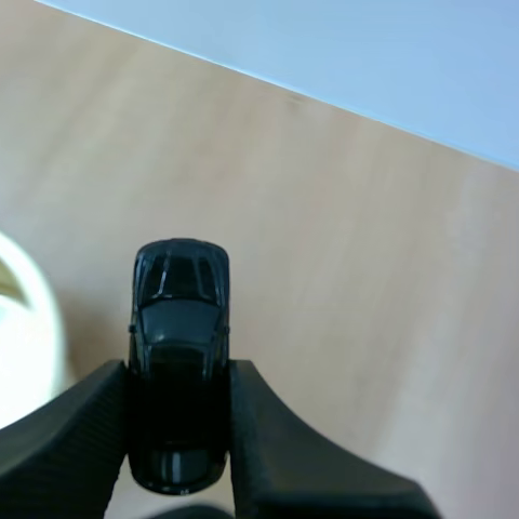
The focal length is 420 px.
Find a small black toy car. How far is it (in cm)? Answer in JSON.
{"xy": [178, 324], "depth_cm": 10.8}
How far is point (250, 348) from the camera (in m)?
0.249
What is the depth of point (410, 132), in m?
0.305
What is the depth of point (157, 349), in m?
0.106
